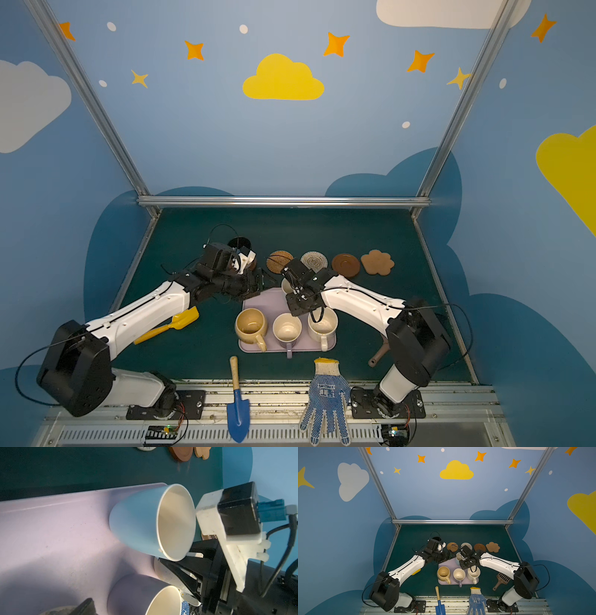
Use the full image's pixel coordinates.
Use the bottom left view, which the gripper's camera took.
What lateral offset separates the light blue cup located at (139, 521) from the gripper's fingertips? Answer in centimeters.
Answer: left: 2.8
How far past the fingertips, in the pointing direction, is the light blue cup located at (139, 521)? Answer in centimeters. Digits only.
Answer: 8.2
